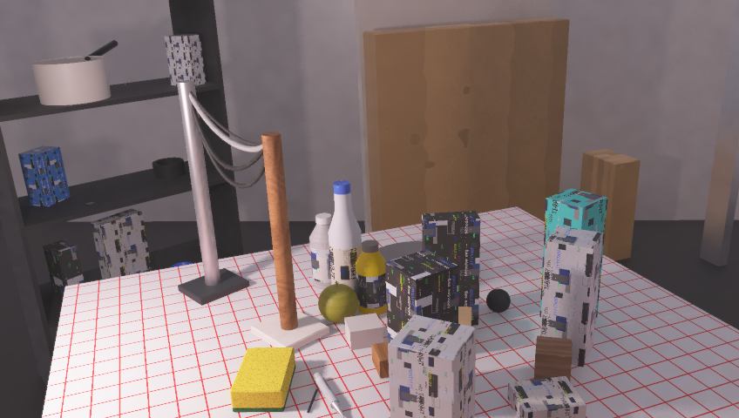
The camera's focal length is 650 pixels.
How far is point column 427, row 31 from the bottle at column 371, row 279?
approximately 1140 millimetres

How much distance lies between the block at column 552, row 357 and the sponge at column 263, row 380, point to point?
approximately 417 millimetres

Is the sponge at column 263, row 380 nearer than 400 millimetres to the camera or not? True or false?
false

